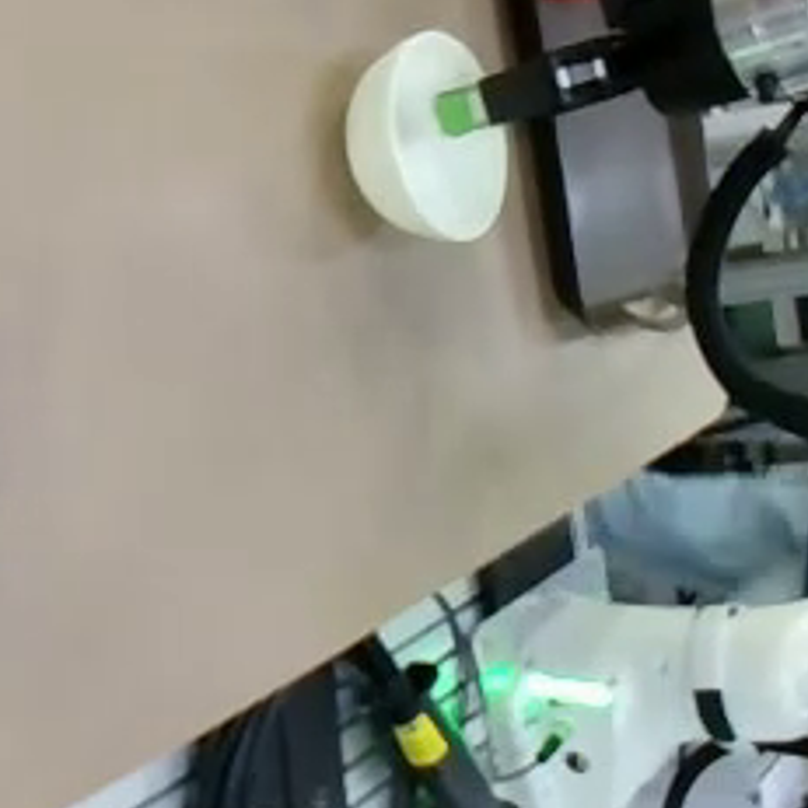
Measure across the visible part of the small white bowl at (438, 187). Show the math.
Actual size ≈ 11.0 cm
Edge pixels: (426, 33), (426, 236)
Size in pixels = 236 - 33 = 203 px
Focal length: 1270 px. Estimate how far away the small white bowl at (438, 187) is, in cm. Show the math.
Distance from the camera = focal length · actual size / size in pixels = 1270 · 11.0 / 203 = 68.8 cm
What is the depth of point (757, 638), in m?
0.975
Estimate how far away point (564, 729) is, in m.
1.011
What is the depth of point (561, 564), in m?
1.124
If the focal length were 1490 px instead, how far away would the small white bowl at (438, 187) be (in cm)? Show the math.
Distance from the camera = focal length · actual size / size in pixels = 1490 · 11.0 / 203 = 80.7 cm
